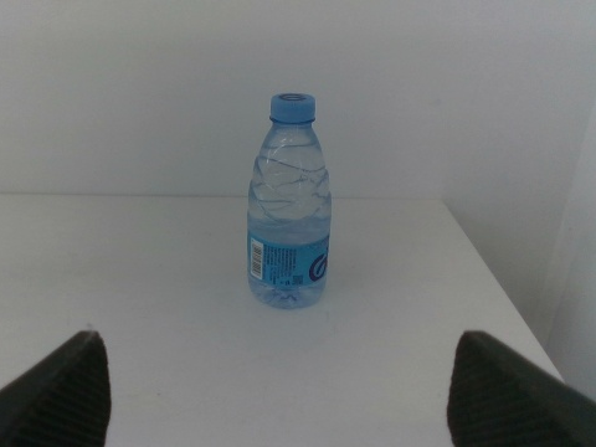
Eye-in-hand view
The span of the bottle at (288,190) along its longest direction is 16.6 cm.
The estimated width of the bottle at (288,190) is 6.2 cm.
